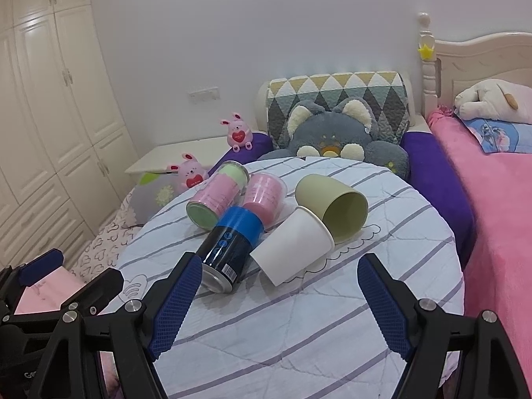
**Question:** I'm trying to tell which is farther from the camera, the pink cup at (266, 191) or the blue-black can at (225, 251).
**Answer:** the pink cup

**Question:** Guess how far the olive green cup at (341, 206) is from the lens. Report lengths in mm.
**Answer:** around 355 millimeters

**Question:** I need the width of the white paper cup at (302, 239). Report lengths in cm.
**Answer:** around 5.9 centimeters

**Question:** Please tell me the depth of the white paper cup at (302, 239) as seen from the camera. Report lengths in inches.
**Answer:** around 10.9 inches

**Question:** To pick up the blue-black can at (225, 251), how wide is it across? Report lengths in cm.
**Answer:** around 5.9 centimeters

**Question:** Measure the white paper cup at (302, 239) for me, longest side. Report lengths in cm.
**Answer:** around 8.8 centimeters

